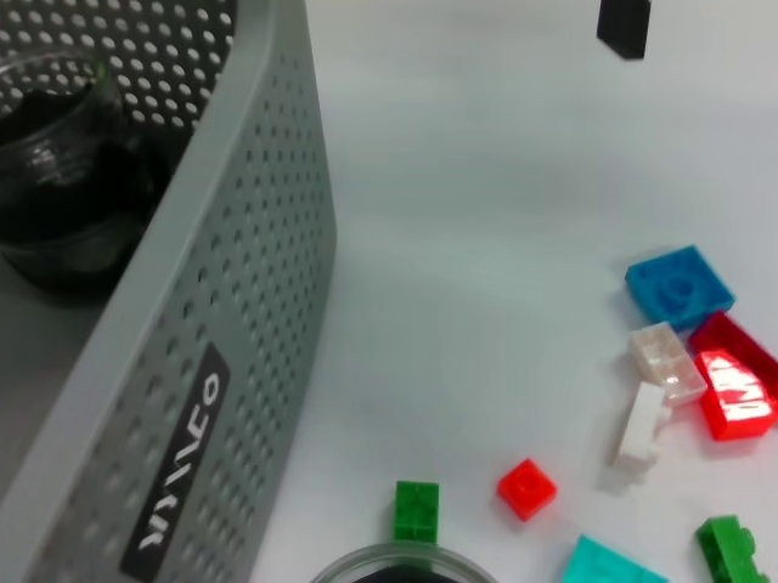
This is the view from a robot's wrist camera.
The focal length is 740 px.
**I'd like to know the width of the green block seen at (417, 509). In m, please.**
0.015 metres

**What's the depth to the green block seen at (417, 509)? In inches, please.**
10.4 inches

